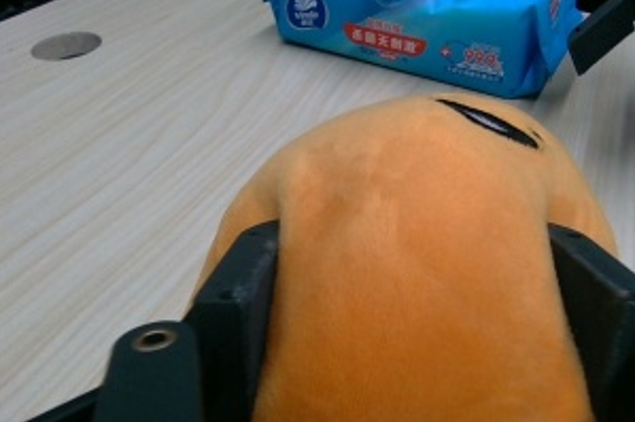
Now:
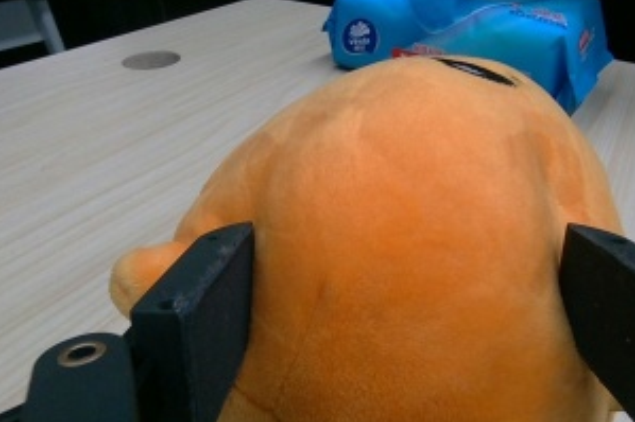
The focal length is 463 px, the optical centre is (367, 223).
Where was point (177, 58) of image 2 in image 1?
[98, 41]
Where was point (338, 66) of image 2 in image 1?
[286, 42]
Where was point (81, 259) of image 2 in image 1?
[13, 333]
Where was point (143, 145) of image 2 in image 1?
[70, 166]
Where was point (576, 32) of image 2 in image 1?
out of view
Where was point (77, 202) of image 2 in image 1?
out of view
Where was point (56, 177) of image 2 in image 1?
out of view
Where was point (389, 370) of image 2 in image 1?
out of view
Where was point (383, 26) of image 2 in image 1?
out of view
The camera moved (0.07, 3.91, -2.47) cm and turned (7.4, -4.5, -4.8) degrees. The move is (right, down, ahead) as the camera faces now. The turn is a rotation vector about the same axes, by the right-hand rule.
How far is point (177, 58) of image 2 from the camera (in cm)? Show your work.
In image 1: (98, 41)
Lens distortion: small
With the camera's turn undone = (98, 41) rotated by (-7.4, 4.5, 4.8) degrees = (167, 94)
Shift in y = 94 - 58 = 36 px
Pixels from centre = 94 - 223 = -129 px
Depth = (focal length * move down - pixels from centre * move ahead) / shift = (463 * 3.91 - (-129) * (-2.47)) / 36 = (1810.33 - 318.63) / 36 = 1491.7 / 36 = 41.4 cm
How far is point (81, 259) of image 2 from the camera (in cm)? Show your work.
In image 1: (13, 333)
Lens distortion: small
With the camera's turn undone = (13, 333) rotated by (-7.4, 4.5, 4.8) degrees = (47, 362)
Shift in y = 362 - 259 = 103 px
Pixels from centre = 362 - 223 = 139 px
Depth = (focal length * move down - pixels from centre * move ahead) / shift = (463 * 3.91 - 139 * (-2.47)) / 103 = (1810.33 - (-343.33)) / 103 = 2153.66 / 103 = 20.9 cm
